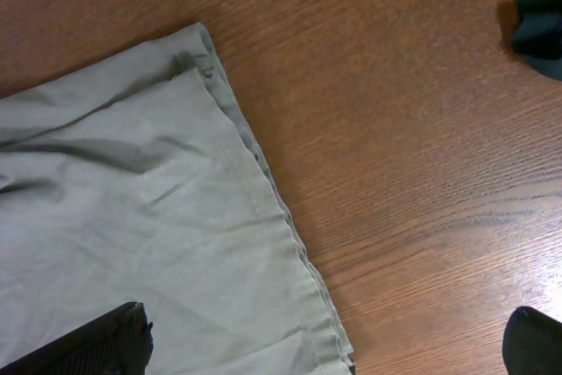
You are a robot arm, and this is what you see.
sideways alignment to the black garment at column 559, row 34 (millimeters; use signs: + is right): +137
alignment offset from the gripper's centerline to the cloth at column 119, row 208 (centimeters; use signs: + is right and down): -15.6, +6.2
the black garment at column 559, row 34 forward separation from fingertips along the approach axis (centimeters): 17.0
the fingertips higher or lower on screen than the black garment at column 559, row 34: lower
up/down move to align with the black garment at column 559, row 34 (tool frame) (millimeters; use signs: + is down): -59
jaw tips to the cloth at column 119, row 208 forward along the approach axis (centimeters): 17.8
